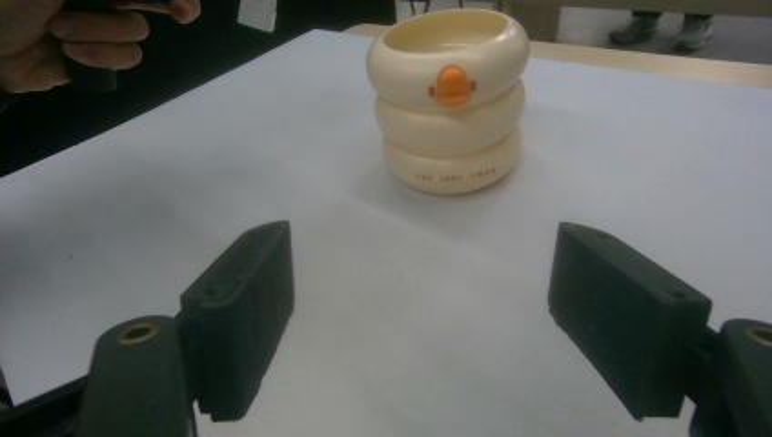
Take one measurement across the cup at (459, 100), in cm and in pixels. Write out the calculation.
True size ≈ 9.7 cm
Edge pixels: (376, 116), (522, 88)
Size in the image = √((522 − 376)² + (116 − 88)²) = 149 px
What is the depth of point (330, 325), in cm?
22.1
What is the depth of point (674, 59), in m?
0.425
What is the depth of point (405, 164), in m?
0.278
